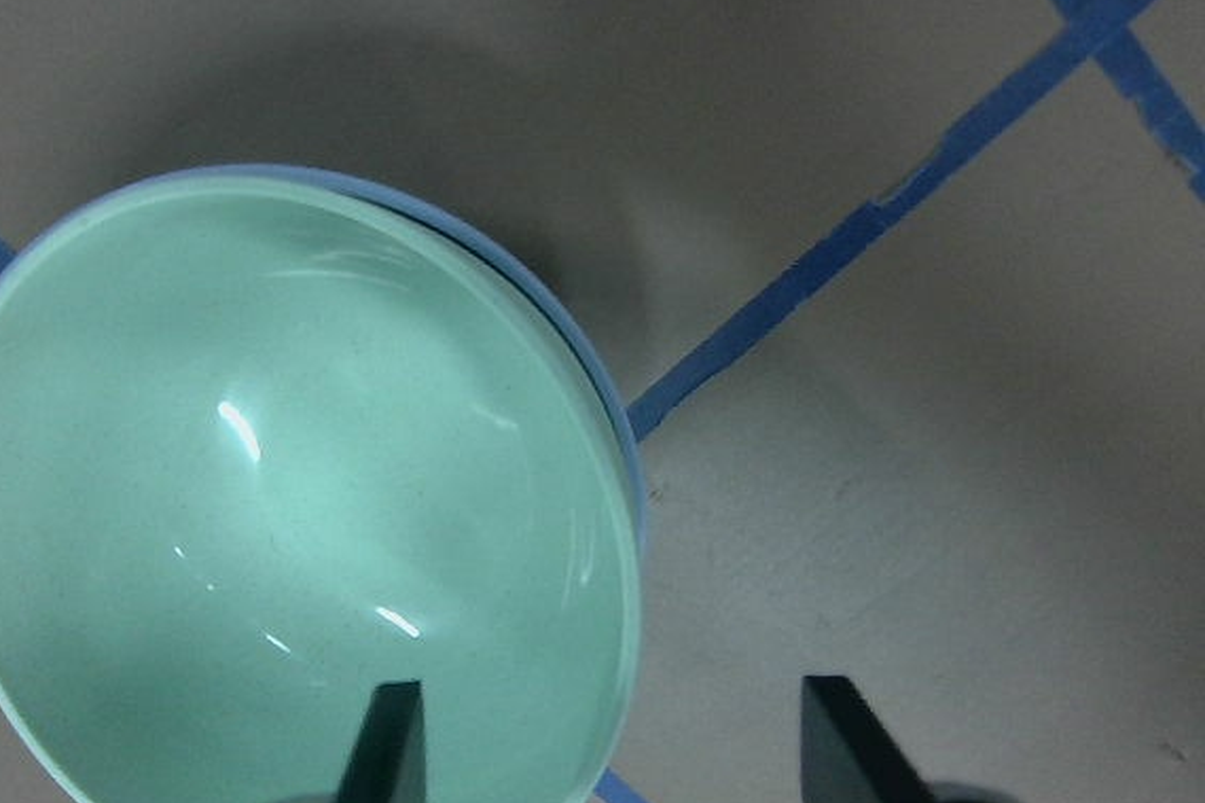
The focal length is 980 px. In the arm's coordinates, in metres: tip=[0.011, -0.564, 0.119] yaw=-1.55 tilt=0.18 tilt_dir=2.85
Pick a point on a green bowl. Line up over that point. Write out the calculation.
Green bowl: at (284, 452)
Spot straight below the gripper: (605, 546)
Error right in the picture ~ -0.085 m
Error up in the picture ~ 0.009 m
Picture right, in the arm's axes = (cos(yaw), sin(yaw)) = (cos(-1.55), sin(-1.55)) = (0.021, -1.000)
Picture up, in the arm's axes = (-sin(yaw), cos(yaw)) = (1.000, 0.021)
Move = error right * picture right + error up * picture up = -0.085 * (0.021, -1.000) + 0.009 * (1.000, 0.021) = (0.007, 0.085) m
Goal = tip + move = (0.011, -0.564) + (0.007, 0.085) = (0.018, -0.479) m
Length of the move = sqrt(0.007**2 + 0.085**2) = 0.085 m
Lined up before the move (within 0.02 m)? 0.085 >= 0.02, so no
